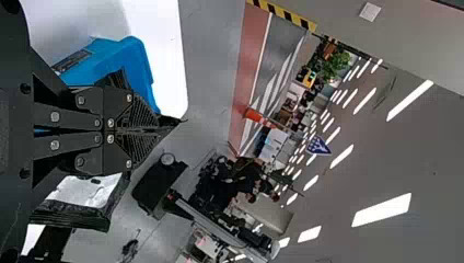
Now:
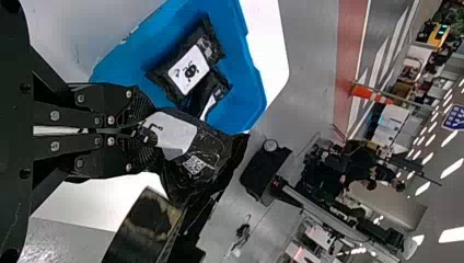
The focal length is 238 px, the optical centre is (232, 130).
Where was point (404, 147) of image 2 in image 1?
[282, 164]
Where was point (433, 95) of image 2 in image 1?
[305, 123]
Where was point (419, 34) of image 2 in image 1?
[298, 75]
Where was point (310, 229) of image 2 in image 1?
[200, 240]
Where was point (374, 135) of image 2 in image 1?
[261, 152]
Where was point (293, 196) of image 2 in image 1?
[185, 209]
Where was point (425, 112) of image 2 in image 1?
[298, 136]
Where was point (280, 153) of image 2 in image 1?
[176, 168]
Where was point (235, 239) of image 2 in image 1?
[120, 257]
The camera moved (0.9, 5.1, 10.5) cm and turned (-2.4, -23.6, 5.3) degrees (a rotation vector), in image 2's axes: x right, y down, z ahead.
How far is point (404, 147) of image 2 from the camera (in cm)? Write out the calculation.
Match in image 1: (282, 164)
Lens distortion: small
With the camera's turn undone = (282, 164) rotated by (2.4, 23.6, -5.3) degrees = (404, 149)
Disparity in y = 149 − 147 = 2 px, too small to triangulate
Estimated depth ≈ 776.0 cm
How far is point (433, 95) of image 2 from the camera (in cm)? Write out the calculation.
Match in image 1: (305, 123)
Lens distortion: small
With the camera's turn undone = (305, 123) rotated by (2.4, 23.6, -5.3) degrees = (435, 96)
Disparity in x = 435 − 433 = 2 px, too small to triangulate
Estimated depth ≈ 773.3 cm
